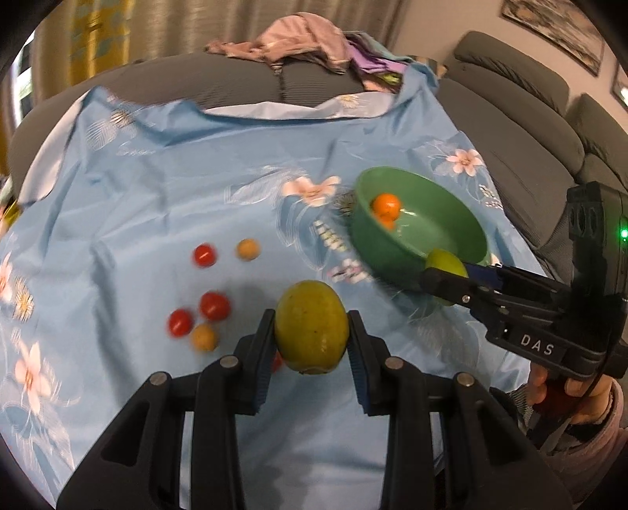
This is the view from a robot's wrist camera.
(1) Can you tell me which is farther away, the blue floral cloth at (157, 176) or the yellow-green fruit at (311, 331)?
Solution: My answer is the blue floral cloth.
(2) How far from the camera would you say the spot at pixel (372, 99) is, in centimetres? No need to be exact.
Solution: That's 57 centimetres.
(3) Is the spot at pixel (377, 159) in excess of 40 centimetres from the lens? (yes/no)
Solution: Yes.
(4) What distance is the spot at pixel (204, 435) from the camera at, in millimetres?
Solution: Depth: 44 millimetres.
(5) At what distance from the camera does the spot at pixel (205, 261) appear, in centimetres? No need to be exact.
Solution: I'd estimate 25 centimetres.
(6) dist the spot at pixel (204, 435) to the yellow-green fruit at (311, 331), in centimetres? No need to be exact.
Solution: About 6 centimetres, straight-line.
